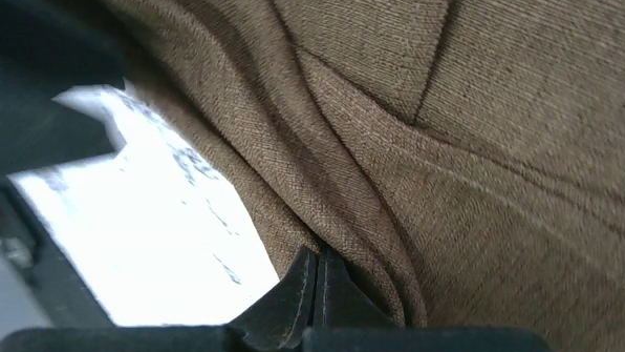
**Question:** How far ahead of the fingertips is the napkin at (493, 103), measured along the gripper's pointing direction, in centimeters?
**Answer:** approx. 0.6 cm

